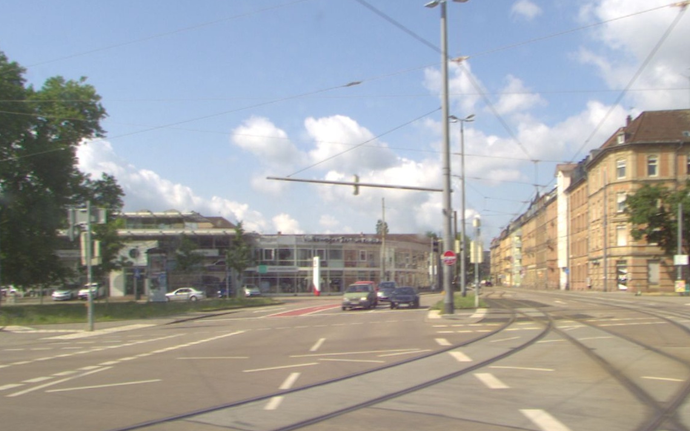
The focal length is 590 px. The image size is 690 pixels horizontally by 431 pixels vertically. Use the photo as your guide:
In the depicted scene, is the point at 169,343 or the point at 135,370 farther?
the point at 169,343

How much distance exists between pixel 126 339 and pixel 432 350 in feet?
29.5

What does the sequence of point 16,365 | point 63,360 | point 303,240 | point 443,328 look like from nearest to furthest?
point 16,365
point 63,360
point 443,328
point 303,240

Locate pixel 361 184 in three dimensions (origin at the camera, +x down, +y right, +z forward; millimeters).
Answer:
(-1322, 778, 27209)

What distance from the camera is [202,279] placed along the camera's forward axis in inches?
3162

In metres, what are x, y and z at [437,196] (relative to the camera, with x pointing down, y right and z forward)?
(-0.79, 4.14, 26.49)

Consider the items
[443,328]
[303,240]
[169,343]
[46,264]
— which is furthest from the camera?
[303,240]

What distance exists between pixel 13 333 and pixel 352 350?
12.9 meters

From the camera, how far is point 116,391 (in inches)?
318

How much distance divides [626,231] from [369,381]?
181ft

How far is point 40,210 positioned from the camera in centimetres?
4138

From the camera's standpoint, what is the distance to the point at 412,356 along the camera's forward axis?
11.7m

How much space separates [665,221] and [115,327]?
50696 millimetres

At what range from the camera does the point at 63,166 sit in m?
42.4

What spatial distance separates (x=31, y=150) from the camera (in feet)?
141

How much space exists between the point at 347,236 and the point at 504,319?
55664 mm

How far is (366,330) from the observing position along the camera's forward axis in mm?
17461

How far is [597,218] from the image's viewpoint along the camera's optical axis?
226 ft

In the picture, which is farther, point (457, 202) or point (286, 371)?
point (457, 202)

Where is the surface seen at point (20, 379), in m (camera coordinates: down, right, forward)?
(2.42, -4.97, 9.14)

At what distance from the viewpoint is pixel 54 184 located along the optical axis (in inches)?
1656

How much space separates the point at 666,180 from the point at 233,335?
194 feet

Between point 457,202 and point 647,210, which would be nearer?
point 457,202
